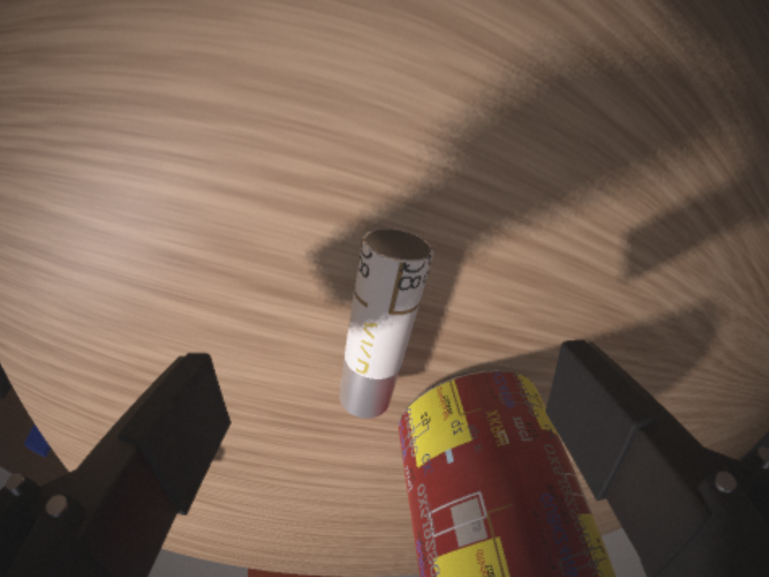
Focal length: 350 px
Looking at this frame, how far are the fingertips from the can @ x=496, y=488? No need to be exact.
2 in.

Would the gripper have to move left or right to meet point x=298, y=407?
Left.

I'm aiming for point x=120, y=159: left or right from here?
Left.

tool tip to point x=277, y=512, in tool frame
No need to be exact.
Left 3 in; down 8 in; forward 3 in.

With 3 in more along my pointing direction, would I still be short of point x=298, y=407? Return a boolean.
False

